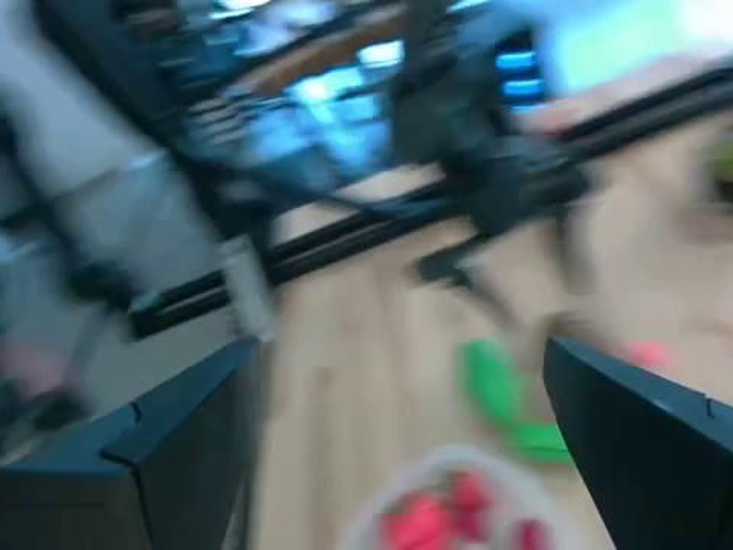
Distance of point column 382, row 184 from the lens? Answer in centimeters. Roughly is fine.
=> 79 centimeters.
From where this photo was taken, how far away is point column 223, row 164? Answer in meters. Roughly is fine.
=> 0.64 meters.
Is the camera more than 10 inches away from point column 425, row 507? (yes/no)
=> Yes.
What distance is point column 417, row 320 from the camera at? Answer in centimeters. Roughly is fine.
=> 61 centimeters.
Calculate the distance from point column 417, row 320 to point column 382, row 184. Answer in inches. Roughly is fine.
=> 11 inches.
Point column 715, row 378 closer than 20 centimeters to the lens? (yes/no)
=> No.
